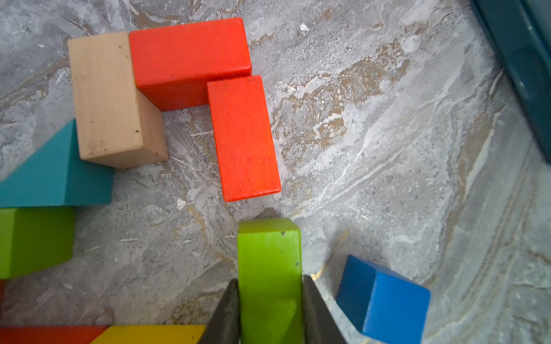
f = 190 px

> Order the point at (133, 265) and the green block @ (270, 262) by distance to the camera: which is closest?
green block @ (270, 262)
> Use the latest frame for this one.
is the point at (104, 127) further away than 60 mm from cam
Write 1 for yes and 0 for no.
1
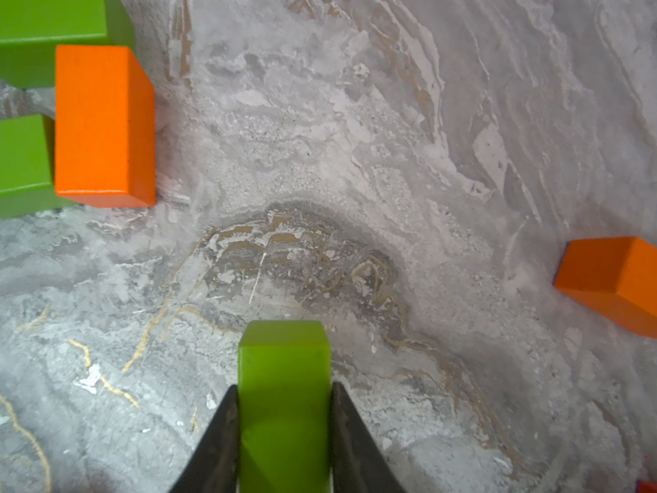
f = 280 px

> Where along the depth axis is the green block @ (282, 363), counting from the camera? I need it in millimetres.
84
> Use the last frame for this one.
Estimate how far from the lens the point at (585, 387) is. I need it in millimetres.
186
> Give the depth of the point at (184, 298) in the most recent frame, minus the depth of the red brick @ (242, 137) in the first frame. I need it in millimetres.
36
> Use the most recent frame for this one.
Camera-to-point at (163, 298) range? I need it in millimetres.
130
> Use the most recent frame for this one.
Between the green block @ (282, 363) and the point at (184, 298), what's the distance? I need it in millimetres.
78
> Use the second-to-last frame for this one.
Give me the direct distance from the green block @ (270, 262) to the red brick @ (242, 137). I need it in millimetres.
57
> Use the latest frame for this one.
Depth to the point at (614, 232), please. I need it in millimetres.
195
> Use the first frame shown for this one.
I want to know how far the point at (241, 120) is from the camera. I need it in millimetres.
97
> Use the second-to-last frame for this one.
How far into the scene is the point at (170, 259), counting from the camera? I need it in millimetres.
114
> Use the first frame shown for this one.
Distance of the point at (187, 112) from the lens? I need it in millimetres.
124
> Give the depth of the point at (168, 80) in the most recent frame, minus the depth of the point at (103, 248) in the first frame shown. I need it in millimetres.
23
